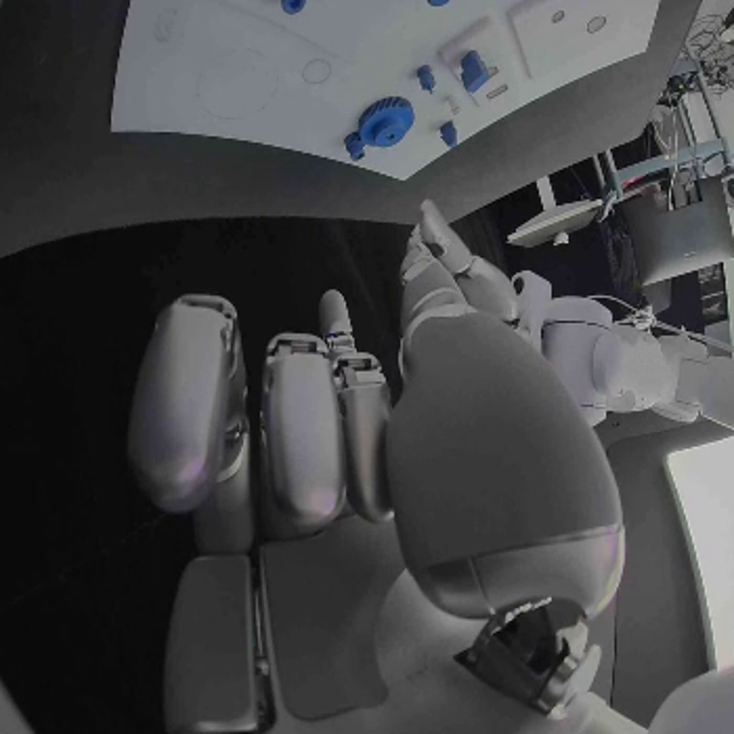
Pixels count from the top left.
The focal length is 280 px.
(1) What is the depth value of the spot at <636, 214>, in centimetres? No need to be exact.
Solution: 101 centimetres
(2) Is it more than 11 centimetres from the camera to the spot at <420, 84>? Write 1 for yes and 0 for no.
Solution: 1
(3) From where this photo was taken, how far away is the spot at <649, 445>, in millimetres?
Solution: 1534 millimetres
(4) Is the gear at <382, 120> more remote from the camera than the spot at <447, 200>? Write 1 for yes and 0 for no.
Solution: 0
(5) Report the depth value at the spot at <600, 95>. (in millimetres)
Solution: 239 millimetres
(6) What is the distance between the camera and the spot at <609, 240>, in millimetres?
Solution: 1721 millimetres
